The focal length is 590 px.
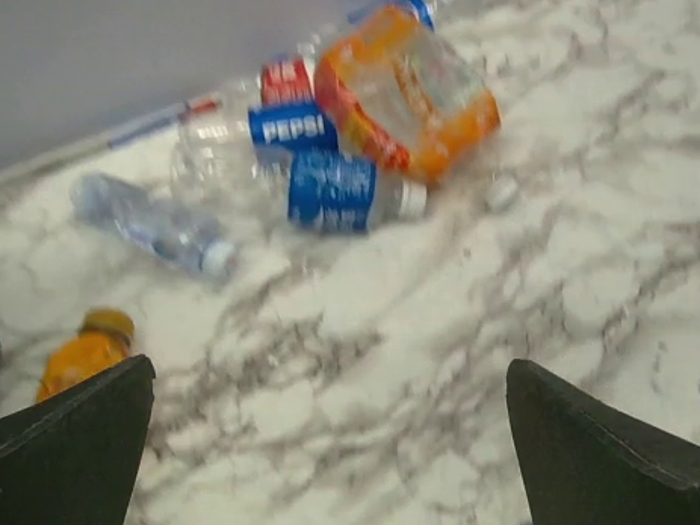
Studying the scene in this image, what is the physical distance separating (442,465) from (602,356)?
5.79 inches

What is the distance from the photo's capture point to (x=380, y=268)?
0.50m

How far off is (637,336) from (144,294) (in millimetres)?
404

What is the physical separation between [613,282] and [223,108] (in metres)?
0.42

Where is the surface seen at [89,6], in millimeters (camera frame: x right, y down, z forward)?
(-234, -229, 545)

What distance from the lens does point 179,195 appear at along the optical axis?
22.60 inches

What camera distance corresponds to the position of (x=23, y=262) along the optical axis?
0.55 m

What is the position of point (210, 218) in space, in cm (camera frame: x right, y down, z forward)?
(-11.9, -3.7, 51.3)

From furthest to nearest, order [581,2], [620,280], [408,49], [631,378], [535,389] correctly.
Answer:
[581,2]
[408,49]
[620,280]
[631,378]
[535,389]

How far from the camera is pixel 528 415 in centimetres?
13.0

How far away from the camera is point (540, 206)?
20.51 inches

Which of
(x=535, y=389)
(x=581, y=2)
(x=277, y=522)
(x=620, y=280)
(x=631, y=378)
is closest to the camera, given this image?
(x=535, y=389)

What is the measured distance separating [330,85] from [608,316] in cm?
29.3

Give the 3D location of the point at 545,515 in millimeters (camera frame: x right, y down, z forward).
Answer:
(40, 52, 117)

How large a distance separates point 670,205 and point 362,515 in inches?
14.41

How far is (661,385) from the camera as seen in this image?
42.0cm

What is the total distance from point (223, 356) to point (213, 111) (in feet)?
0.95

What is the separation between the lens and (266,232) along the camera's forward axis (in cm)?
53.8

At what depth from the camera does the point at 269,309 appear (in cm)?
49.2

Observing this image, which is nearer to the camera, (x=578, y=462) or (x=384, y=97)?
(x=578, y=462)

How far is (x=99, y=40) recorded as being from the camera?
22.46 inches

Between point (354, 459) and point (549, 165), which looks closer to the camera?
point (354, 459)

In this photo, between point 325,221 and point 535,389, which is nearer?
point 535,389
